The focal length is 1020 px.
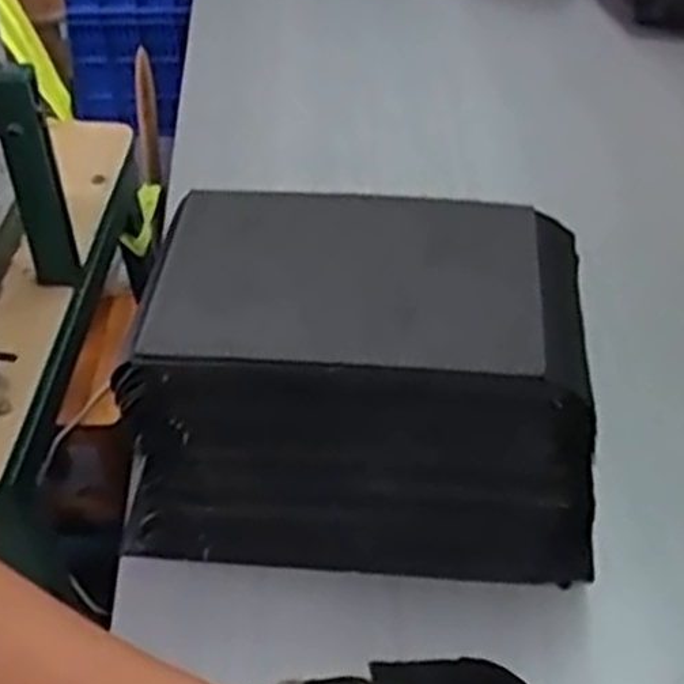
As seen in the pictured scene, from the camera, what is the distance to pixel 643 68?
1136mm

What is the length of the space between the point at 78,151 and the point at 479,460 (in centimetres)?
55.8

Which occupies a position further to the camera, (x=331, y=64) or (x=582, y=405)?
(x=331, y=64)

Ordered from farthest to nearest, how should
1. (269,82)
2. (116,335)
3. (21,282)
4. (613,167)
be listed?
(116,335) > (269,82) > (613,167) > (21,282)

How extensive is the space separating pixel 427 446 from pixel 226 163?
1.735ft

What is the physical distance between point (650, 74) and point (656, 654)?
0.723 metres

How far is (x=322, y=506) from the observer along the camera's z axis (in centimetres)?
61.8

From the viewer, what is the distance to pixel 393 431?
0.574m

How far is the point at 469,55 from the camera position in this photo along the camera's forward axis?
116.5cm

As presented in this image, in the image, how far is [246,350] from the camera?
1.778 ft

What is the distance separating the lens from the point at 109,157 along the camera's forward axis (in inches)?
37.68

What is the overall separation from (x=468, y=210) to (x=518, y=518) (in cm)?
19.5

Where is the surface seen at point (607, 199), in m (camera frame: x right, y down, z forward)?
(0.254, -0.136, 0.980)

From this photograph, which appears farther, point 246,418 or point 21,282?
point 21,282

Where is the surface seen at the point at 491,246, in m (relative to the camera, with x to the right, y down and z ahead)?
(0.091, -0.058, 0.622)

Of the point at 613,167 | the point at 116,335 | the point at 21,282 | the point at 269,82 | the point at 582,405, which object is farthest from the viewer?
the point at 116,335

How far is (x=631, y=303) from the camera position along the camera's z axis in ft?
2.930

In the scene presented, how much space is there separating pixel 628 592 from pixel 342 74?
69.8 centimetres

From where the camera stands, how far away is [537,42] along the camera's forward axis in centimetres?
116.5

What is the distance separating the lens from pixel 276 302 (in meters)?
0.556

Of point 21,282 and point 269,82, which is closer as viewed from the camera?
point 21,282

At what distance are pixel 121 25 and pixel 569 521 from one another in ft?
5.852

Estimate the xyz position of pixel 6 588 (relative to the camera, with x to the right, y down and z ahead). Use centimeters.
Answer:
(-13.0, 9.5, 39.1)
